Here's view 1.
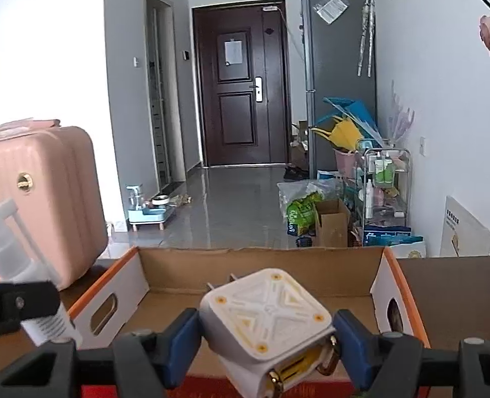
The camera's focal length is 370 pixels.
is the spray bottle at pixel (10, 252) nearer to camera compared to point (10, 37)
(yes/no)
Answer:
yes
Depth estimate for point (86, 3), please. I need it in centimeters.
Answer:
approximately 237 centimeters
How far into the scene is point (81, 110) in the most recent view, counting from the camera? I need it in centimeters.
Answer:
approximately 261 centimeters
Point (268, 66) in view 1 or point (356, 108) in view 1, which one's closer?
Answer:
point (356, 108) in view 1
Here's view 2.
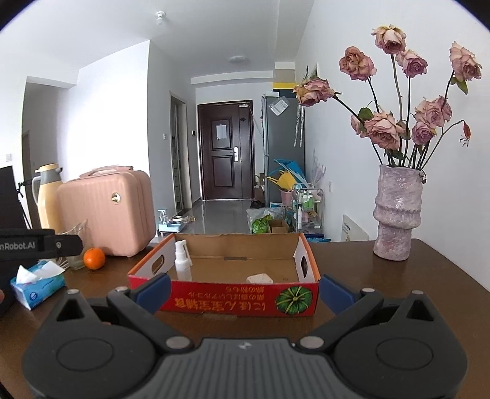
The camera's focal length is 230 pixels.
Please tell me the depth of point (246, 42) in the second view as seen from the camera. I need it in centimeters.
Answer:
approximately 254 centimeters
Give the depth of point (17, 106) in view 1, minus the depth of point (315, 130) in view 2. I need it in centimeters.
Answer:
45 centimeters
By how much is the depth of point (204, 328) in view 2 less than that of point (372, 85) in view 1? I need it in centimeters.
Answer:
239 centimeters
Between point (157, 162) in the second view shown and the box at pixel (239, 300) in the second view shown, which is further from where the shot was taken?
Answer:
point (157, 162) in the second view shown
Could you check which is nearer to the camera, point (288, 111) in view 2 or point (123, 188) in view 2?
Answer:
point (123, 188) in view 2
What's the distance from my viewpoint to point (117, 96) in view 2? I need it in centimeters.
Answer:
approximately 233 centimeters
